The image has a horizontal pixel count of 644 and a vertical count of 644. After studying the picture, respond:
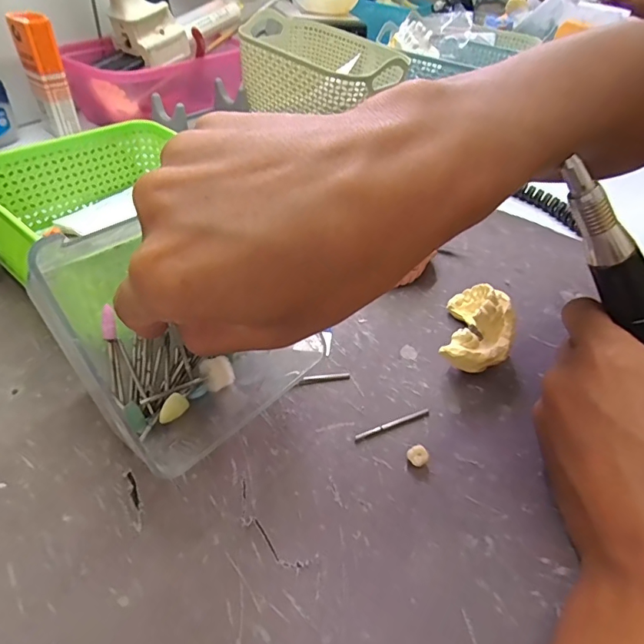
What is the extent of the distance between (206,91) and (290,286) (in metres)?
0.457

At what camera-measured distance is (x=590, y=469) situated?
182mm

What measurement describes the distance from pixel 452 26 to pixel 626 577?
579mm

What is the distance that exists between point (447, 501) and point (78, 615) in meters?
0.153

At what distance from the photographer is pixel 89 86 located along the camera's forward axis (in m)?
0.440

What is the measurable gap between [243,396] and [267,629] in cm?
9.9

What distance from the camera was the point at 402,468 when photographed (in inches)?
8.62

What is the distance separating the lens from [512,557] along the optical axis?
0.194 metres

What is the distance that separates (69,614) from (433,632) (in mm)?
133

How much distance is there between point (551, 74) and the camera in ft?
0.592

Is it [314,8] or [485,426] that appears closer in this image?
[485,426]

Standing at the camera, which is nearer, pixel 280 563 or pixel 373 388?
pixel 280 563

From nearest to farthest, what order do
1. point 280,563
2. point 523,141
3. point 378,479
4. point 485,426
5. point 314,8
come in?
1. point 523,141
2. point 280,563
3. point 378,479
4. point 485,426
5. point 314,8

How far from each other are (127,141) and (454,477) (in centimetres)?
30.9

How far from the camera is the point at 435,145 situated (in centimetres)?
14.5

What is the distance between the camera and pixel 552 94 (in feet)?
0.579

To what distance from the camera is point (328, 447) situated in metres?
0.224

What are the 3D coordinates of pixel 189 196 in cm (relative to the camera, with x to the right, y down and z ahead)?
(-4.0, -3.8, 14.0)

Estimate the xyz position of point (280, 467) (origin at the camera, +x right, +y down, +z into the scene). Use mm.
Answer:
(-19, 68, 214)

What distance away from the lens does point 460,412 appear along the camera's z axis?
247mm

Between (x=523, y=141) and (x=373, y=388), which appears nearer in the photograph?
(x=523, y=141)

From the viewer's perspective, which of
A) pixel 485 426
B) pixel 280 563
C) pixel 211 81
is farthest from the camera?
pixel 211 81

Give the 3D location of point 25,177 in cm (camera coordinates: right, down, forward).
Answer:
(-18.8, -9.1, 29.3)
